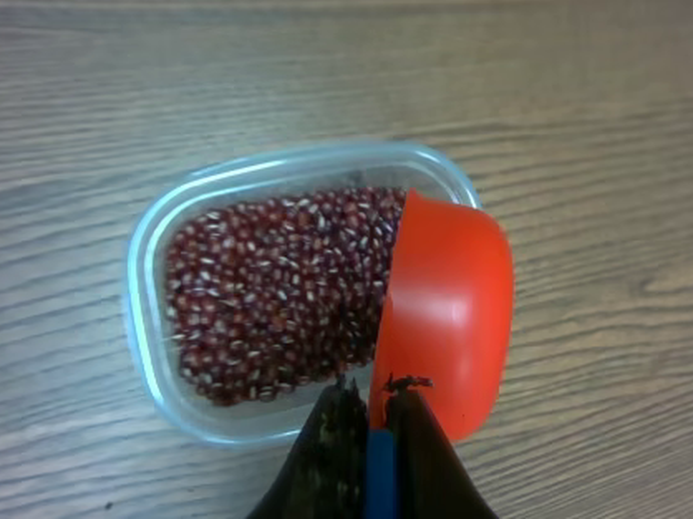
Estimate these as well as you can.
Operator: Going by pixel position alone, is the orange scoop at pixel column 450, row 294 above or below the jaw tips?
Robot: above
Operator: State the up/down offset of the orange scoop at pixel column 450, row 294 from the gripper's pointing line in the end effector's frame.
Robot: 5mm up
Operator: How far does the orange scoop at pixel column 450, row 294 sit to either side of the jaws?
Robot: 14mm right
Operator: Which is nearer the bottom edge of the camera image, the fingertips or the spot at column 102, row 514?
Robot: the spot at column 102, row 514
